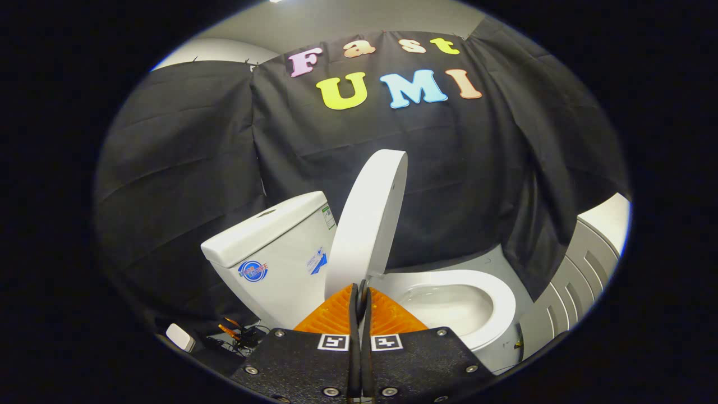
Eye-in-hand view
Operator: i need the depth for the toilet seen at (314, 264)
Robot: About 380 mm
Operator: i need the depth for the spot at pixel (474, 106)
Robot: About 802 mm
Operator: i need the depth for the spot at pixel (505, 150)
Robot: About 841 mm
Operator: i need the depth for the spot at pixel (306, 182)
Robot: About 1045 mm
